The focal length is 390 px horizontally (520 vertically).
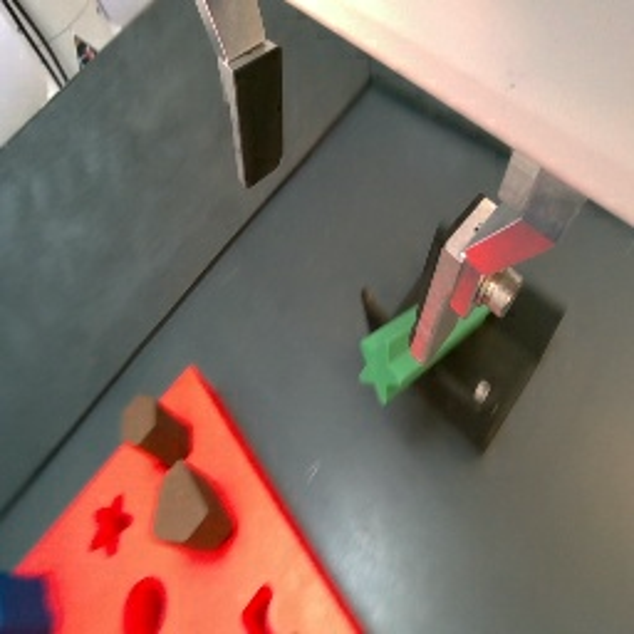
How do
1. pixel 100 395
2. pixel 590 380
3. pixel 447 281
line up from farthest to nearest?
1. pixel 100 395
2. pixel 590 380
3. pixel 447 281

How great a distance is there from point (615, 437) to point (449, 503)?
5.13 inches

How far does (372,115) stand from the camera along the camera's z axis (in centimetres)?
50.5

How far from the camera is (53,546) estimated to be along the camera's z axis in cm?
33.4

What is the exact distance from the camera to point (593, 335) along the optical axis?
0.326 m

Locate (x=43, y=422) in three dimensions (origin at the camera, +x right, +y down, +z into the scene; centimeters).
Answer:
(-29.6, 8.6, 42.7)

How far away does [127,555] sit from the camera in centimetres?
31.2

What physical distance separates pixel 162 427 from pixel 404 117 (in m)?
0.392

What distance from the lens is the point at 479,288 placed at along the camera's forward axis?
0.107 m

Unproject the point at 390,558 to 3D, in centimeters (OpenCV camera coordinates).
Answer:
(6.4, 14.2, 30.5)

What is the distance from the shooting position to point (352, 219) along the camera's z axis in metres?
0.447

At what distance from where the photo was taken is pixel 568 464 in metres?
0.295

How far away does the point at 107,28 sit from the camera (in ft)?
1.865

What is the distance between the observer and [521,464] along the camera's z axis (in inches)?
11.99

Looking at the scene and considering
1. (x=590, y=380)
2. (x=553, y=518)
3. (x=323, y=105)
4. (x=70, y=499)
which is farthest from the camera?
(x=323, y=105)

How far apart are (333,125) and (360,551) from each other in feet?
1.276

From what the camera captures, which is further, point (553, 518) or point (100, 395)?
point (100, 395)

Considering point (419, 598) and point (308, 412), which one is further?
point (308, 412)

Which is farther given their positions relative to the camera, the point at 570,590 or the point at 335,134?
the point at 335,134

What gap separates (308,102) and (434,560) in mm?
413

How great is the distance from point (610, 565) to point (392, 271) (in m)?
0.248

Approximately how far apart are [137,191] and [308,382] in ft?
0.843

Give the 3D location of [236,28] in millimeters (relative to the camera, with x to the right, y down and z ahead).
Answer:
(-27, -80, 140)
